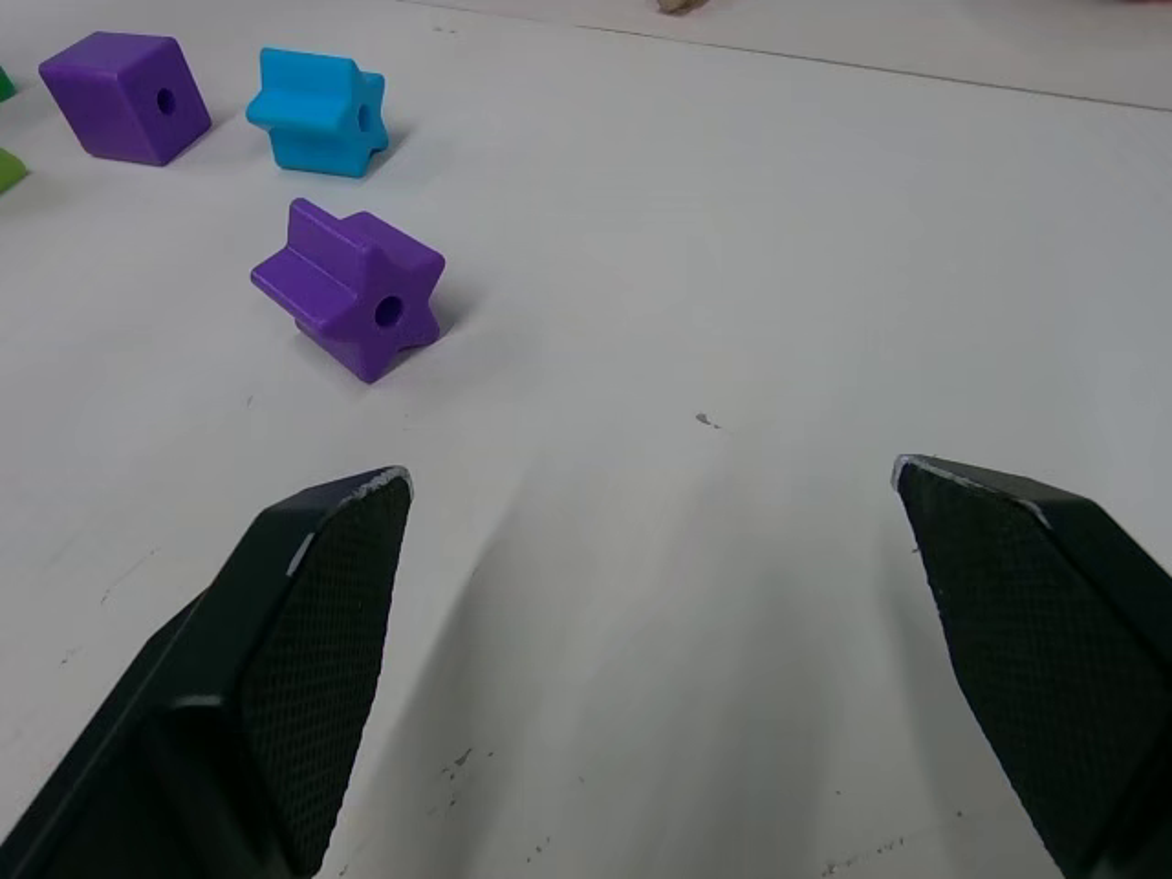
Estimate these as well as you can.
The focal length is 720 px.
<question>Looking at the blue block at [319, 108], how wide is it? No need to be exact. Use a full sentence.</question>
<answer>A grasp on the blue block at [319, 108] requires a jaw opening of about 4 cm.</answer>
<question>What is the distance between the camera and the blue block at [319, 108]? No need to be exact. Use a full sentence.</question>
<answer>The scene depth at the blue block at [319, 108] is 21 cm.</answer>
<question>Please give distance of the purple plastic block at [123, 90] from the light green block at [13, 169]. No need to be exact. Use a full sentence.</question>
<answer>Taking depth into account, the purple plastic block at [123, 90] and the light green block at [13, 169] are 5 cm apart.</answer>
